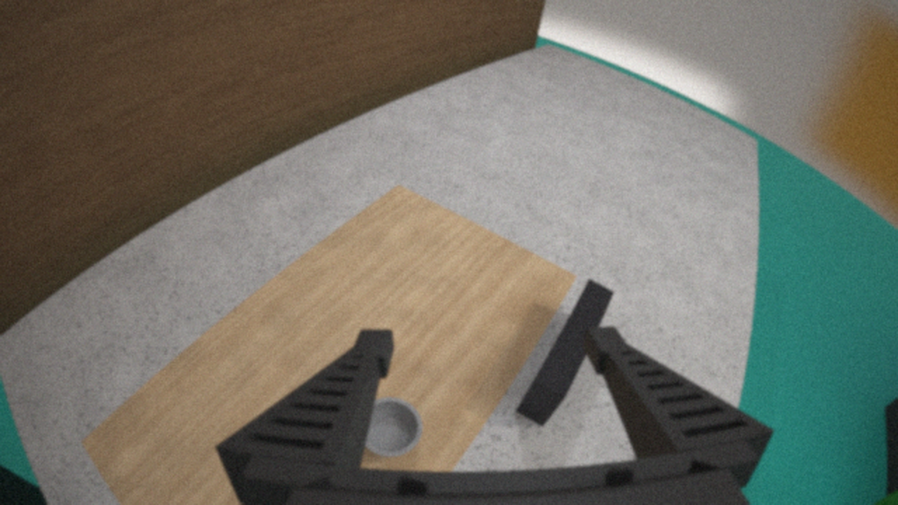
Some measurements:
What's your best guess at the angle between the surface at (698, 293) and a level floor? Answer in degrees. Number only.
0
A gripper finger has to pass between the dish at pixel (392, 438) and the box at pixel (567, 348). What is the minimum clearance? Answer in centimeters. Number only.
10
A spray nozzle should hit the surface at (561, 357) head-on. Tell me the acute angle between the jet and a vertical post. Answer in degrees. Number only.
0
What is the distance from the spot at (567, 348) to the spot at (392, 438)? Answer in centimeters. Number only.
19
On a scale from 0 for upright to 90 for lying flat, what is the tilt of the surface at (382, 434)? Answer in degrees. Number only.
90
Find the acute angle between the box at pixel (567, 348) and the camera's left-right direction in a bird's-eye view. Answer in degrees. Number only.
57
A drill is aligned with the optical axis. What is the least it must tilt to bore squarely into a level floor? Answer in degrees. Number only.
46
